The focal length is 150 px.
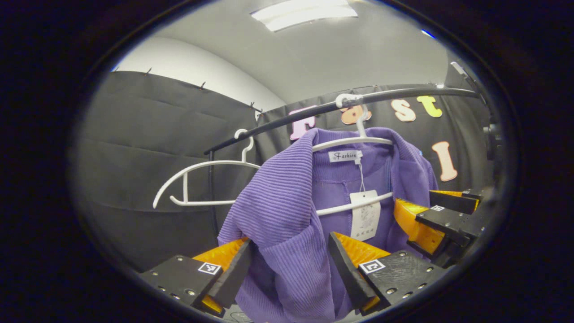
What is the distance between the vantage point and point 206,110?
0.962m

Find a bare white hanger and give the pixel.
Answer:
[202,179]

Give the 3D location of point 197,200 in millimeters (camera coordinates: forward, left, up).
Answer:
(779, 584, -277)

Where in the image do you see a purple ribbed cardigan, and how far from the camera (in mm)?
[287, 202], 120 mm

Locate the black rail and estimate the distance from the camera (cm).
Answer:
[287, 122], 27.5 cm

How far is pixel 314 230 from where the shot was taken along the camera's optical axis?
12.4cm

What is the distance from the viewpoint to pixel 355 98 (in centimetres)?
19.6

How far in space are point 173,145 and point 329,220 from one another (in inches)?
38.99

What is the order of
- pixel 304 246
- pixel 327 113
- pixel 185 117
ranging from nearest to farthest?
pixel 304 246, pixel 185 117, pixel 327 113

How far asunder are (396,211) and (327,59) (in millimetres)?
2417

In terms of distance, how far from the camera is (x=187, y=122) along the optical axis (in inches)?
32.12

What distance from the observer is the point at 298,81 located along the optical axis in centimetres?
216.8

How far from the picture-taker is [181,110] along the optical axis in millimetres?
781

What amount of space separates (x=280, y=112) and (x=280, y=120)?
1091mm

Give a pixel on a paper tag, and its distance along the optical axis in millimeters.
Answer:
(365, 215), 169 millimeters

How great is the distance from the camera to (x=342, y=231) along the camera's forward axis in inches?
6.37

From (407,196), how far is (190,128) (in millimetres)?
1155

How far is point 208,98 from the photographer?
98.0cm

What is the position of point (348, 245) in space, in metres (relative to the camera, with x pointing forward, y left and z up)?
(0.108, -0.059, -0.091)

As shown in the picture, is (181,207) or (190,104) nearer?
(181,207)

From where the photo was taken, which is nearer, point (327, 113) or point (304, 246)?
point (304, 246)
